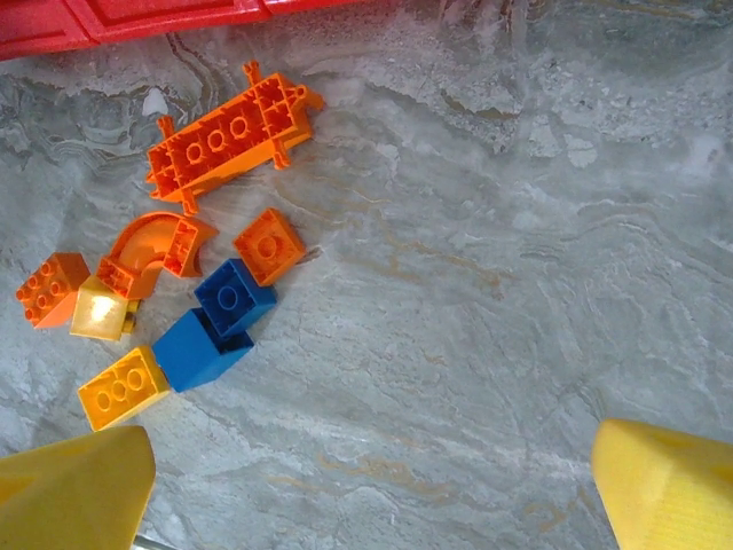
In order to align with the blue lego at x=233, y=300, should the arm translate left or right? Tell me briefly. The blue lego at x=233, y=300 lies to the gripper's left.
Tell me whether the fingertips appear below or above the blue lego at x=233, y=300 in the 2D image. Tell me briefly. In the 2D image, the fingertips are below the blue lego at x=233, y=300.
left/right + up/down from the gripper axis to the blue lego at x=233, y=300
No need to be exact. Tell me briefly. Move 8 cm to the left and 5 cm down.
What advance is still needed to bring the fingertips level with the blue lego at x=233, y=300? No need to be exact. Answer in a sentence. For the fingertips to be even with the blue lego at x=233, y=300, the arm must advance 15 cm.
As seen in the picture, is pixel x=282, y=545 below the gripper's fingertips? Yes.
